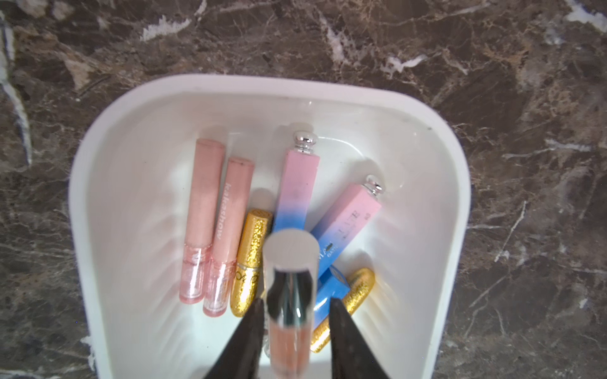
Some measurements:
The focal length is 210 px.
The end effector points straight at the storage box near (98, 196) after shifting 7.7 cm left and 4.9 cm up.
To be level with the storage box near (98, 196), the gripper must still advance 1.0 cm.
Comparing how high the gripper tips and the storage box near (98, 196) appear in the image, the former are lower.
